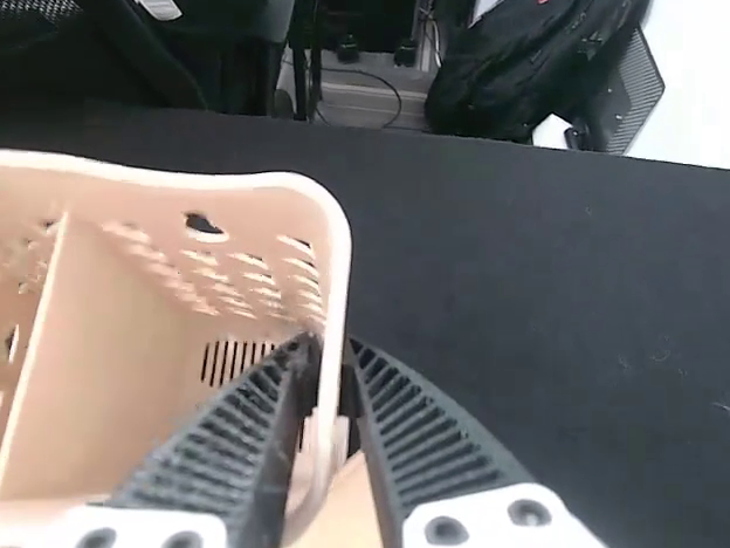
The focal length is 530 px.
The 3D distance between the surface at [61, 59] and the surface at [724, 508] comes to forty-five centimetres.
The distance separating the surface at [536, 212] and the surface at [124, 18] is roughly twenty-eight centimetres.
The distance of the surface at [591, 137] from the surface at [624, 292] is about forty-eight centimetres.
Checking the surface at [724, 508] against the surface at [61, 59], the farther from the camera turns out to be the surface at [61, 59].
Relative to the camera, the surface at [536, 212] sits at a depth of thirty-three centimetres.
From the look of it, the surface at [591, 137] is seventy-one centimetres from the camera.
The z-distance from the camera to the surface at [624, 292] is thirty centimetres.
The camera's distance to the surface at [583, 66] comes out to sixty-nine centimetres.
